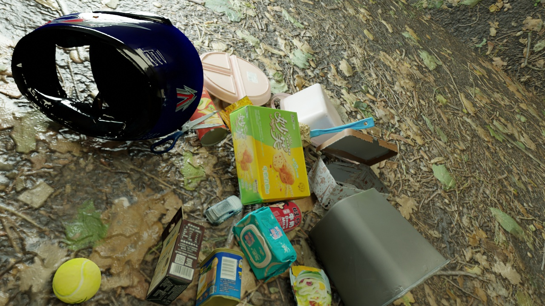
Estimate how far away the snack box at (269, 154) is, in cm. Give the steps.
Opposite edges: (260, 106), (273, 202)
Actual size ≈ 21.8 cm
Size in pixels = √((273 − 260)² + (202 − 106)²) = 97 px
Focal length ≈ 390 px
Distance from the camera = focal length × actual size / size in pixels = 390 × 21.8 / 97 = 87.6 cm
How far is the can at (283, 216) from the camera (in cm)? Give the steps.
Opposite edges: (274, 203), (292, 230)
Actual size ≈ 6.9 cm
Size in pixels = √((292 − 274)² + (230 − 203)²) = 32 px
Distance from the camera = focal length × actual size / size in pixels = 390 × 6.9 / 32 = 84.1 cm
